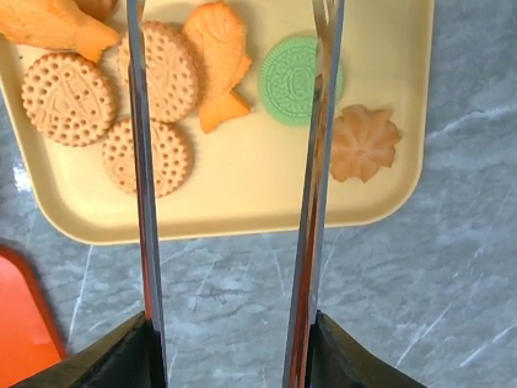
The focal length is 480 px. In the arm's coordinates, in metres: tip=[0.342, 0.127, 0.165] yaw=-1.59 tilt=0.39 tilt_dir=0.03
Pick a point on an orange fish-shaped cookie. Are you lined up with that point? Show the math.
Orange fish-shaped cookie: at (219, 46)
Going straight down, the gripper lands at: (247, 175)
Error right in the picture ≈ -0.013 m
Error up in the picture ≈ 0.071 m
Picture right, in the arm's axes = (cos(yaw), sin(yaw)) = (cos(-1.59), sin(-1.59)) = (-0.019, -1.000)
Picture up, in the arm's axes = (-sin(yaw), cos(yaw)) = (1.000, -0.019)
Move = error right × picture right + error up × picture up = -0.013 × (-0.019, -1.000) + 0.071 × (1.000, -0.019) = (0.071, 0.012) m
Goal = tip + move = (0.342, 0.127) + (0.071, 0.012) = (0.413, 0.139) m
Distance to move = √(0.071² + 0.012²) = 0.072 m
Lined up (within 0.02 m)? 0.072 ≥ 0.02, so no
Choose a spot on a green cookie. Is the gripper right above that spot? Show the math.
Green cookie: at (289, 73)
Going straight down, the gripper lands at: (247, 175)
Error right in the picture ≈ 0.021 m
Error up in the picture ≈ 0.057 m
Picture right, in the arm's axes = (cos(yaw), sin(yaw)) = (cos(-1.59), sin(-1.59)) = (-0.019, -1.000)
Picture up, in the arm's axes = (-sin(yaw), cos(yaw)) = (1.000, -0.019)
Move = error right × picture right + error up × picture up = 0.021 × (-0.019, -1.000) + 0.057 × (1.000, -0.019) = (0.057, -0.022) m
Goal = tip + move = (0.342, 0.127) + (0.057, -0.022) = (0.399, 0.105) m
Distance to move = √(0.057² + (-0.022)²) = 0.061 m
Lined up (within 0.02 m)? 0.061 ≥ 0.02, so no
